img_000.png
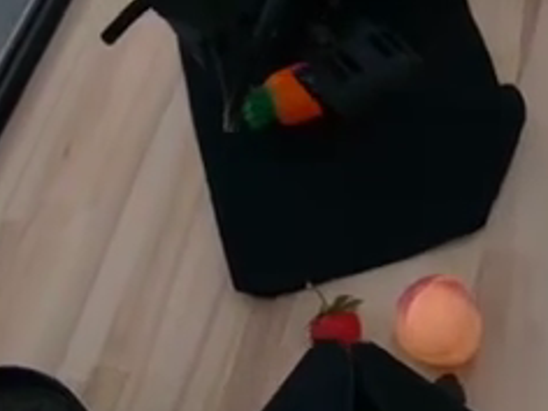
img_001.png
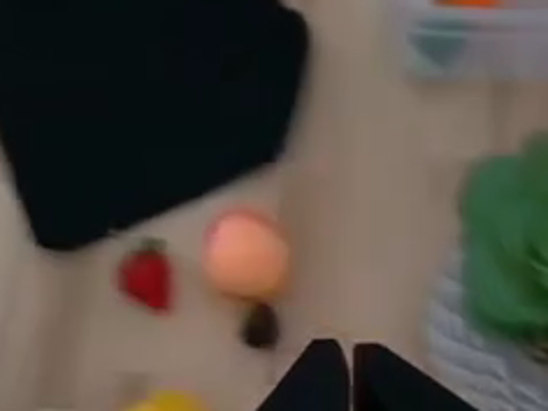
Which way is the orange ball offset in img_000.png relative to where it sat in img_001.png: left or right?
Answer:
right
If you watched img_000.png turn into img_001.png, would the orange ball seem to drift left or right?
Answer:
left
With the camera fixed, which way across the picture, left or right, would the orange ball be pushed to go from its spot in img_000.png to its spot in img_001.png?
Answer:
left
